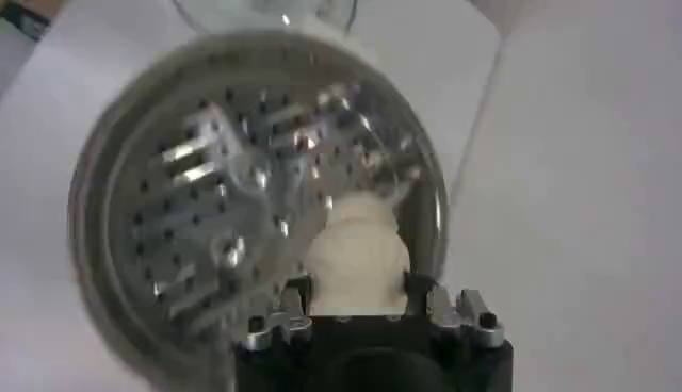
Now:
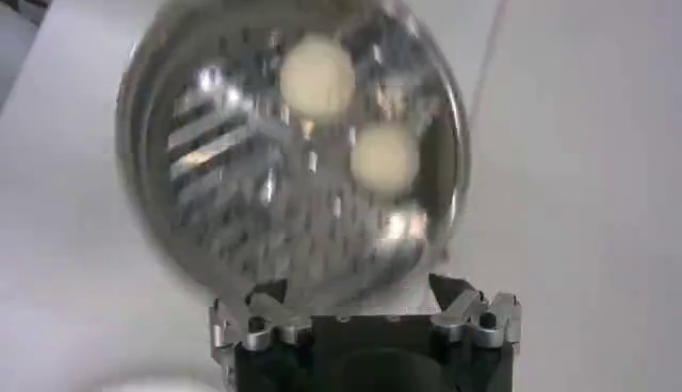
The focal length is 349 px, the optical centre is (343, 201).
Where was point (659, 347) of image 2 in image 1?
[614, 370]
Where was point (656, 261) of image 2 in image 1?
[614, 286]
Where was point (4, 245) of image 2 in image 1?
out of view
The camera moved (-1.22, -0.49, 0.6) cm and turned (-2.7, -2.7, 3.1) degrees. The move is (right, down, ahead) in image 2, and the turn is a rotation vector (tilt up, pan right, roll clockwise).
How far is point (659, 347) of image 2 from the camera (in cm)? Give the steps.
Match in image 1: (614, 370)
Lens distortion: small
With the camera's turn undone = (614, 370) rotated by (2.7, 2.7, -3.1) degrees = (644, 341)
Parallax in x = 644 - 659 = -15 px
Pixels from centre = 644 - 343 = 301 px
Depth = (focal length * move right - pixels from centre * move ahead) / parallax = (349 * (-1.22) - 301 * 0.6) / (-15) = (-425.78 - 180.6) / (-15) = -606.38 / (-15) = 40.4 cm
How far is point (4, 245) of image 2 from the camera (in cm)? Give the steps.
Match in image 1: out of view, so can't triangulate
Depth by eye: about 37.2 cm
